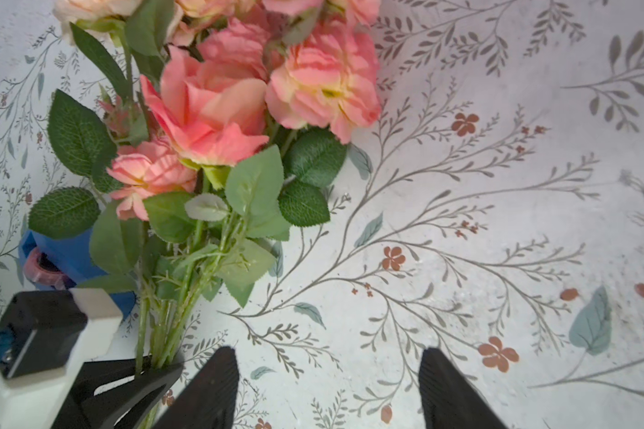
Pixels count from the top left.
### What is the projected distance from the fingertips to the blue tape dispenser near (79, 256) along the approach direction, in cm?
about 16.7 cm

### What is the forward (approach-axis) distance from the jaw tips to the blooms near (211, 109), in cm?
about 9.9 cm

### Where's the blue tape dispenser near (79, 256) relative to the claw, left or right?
left

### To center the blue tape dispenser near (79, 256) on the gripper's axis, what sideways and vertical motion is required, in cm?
23.6 cm to the left, then 9.0 cm down

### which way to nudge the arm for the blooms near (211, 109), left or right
left

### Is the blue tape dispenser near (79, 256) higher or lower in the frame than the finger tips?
higher

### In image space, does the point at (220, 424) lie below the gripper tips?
yes

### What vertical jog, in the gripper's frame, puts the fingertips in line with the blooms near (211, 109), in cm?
5.2 cm up

